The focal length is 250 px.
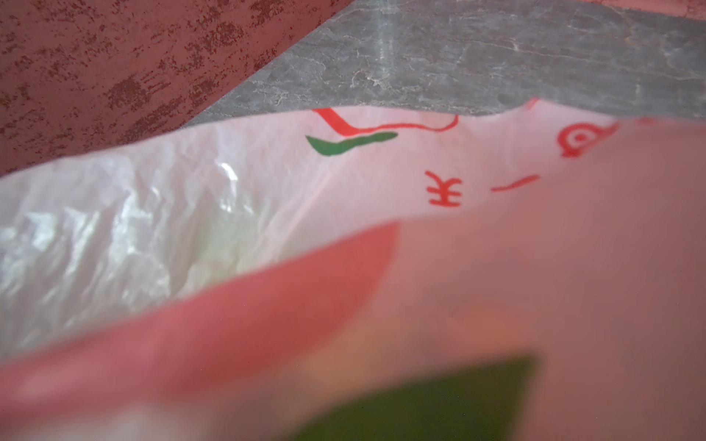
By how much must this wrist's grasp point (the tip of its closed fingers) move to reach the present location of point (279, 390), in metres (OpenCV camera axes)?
(-0.018, -0.004, -0.025)

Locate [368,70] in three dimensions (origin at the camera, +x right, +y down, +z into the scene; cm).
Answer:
(2.2, -15.0, 27.7)

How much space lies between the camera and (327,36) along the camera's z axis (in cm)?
33.4

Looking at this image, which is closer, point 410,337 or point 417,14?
point 410,337

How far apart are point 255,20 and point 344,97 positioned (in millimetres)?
205

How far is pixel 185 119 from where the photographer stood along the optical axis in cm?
35.5

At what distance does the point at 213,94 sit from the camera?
1.190 ft

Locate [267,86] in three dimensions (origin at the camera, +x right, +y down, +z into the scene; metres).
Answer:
(-0.099, -0.147, 0.306)

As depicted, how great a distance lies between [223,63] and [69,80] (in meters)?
0.16

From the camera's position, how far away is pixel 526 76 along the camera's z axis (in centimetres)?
22.4

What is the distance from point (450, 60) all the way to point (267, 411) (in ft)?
0.99

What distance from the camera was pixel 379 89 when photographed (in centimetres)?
25.7

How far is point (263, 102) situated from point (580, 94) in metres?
0.30

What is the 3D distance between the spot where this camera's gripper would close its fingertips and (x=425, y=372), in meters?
0.06

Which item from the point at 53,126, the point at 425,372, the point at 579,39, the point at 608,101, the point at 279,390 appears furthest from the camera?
the point at 53,126

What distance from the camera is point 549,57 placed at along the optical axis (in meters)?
0.23

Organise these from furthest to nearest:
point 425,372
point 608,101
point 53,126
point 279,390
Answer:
1. point 53,126
2. point 608,101
3. point 425,372
4. point 279,390

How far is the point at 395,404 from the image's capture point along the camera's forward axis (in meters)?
0.11

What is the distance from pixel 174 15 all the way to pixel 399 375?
1.335 ft

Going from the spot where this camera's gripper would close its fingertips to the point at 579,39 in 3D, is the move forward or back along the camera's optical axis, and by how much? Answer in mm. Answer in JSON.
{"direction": "forward", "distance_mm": 138}

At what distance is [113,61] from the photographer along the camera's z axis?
0.908ft

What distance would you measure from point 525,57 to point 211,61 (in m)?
0.37

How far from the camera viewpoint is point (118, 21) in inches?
10.38

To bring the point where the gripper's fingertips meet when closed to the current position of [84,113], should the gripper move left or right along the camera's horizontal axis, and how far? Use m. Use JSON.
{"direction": "left", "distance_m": 0.300}

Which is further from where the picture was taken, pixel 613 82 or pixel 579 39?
pixel 579 39

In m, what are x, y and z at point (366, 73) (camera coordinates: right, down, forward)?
(0.020, -0.146, 0.276)

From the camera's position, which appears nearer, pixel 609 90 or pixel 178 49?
pixel 609 90
